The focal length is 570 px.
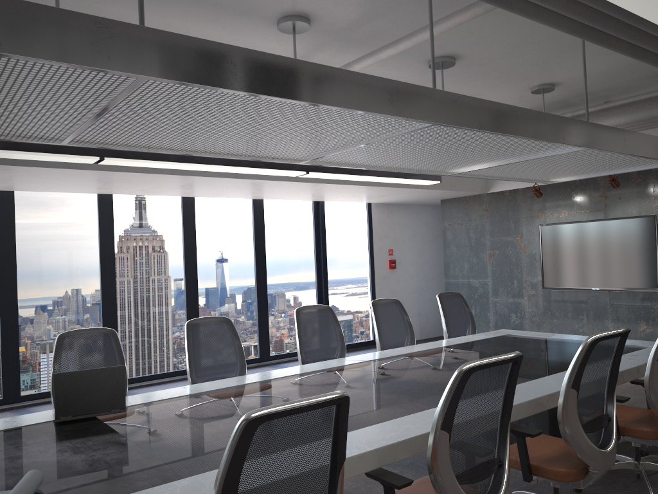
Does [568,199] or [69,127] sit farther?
[568,199]

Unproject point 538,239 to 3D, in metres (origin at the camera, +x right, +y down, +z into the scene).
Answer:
(3.12, -0.11, 8.49)

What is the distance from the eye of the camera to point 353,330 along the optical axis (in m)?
9.82

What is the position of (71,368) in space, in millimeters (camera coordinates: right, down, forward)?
(-1741, 820, 3855)

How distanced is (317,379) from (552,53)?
3.61 m

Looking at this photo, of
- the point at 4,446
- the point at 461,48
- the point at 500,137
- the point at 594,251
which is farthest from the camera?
the point at 594,251

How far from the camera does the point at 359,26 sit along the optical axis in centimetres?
438

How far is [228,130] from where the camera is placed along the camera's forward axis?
10.4 feet

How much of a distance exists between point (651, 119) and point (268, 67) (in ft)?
15.1

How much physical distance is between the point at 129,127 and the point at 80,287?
16.0ft

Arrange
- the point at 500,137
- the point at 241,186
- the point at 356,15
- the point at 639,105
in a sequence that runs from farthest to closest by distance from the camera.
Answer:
the point at 241,186, the point at 639,105, the point at 356,15, the point at 500,137

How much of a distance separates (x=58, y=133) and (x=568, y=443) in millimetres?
3099

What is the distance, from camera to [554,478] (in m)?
2.89

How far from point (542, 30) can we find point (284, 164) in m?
2.55

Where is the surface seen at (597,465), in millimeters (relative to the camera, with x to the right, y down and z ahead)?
(1346, 1094, 2859)

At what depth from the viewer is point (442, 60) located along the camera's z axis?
511 centimetres

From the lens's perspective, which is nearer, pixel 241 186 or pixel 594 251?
pixel 241 186

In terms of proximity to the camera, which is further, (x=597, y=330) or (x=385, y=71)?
(x=597, y=330)

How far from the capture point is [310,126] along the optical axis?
10.3ft

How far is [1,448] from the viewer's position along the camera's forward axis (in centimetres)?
272

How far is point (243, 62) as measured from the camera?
7.92 feet

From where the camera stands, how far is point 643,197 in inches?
287

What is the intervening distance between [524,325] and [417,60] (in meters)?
5.06
